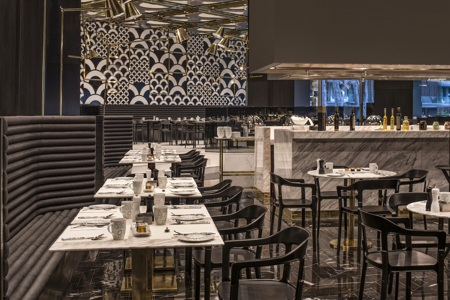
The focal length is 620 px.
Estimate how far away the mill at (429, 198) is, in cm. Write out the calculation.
Opposite edges: (429, 186), (428, 211)
Physical size ≈ 15.6 cm
Size in the image = sqrt((429 - 428)^2 + (211 - 186)^2) = 25 px
Depth = focal length * physical size / size in the image = 620 * 15.6 / 25 = 386.9 cm
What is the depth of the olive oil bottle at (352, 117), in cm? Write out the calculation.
Opposite edges: (353, 107), (352, 130)
Physical size ≈ 31.3 cm
Size in the image = sqrt((353 - 352)^2 + (130 - 107)^2) = 23 px
Depth = focal length * physical size / size in the image = 620 * 31.3 / 23 = 843.7 cm
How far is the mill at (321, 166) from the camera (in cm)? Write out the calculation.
Opposite edges: (321, 158), (321, 174)
Physical size ≈ 15.2 cm
Size in the image = 174 - 158 = 16 px
Depth = focal length * physical size / size in the image = 620 * 15.2 / 16 = 589.0 cm
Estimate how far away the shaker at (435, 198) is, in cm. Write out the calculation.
Opposite edges: (435, 187), (435, 212)
Physical size ≈ 14.9 cm
Size in the image = 212 - 187 = 25 px
Depth = focal length * physical size / size in the image = 620 * 14.9 / 25 = 369.5 cm
